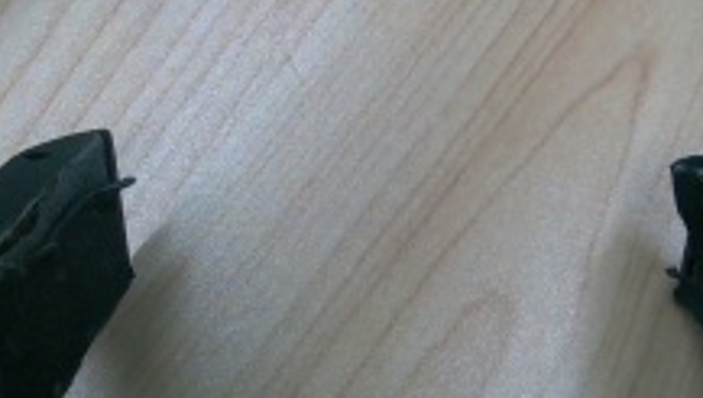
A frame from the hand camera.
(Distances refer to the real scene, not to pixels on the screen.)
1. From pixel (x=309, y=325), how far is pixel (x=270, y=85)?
1.6 inches.
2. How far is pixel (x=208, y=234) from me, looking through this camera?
4.1 inches.
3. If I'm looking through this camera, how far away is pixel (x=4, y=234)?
2.7 inches.
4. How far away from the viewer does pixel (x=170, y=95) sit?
4.5 inches.
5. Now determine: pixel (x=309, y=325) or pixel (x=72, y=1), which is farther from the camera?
Pixel (x=72, y=1).
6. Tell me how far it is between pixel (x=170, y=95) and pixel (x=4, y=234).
1.9 inches.
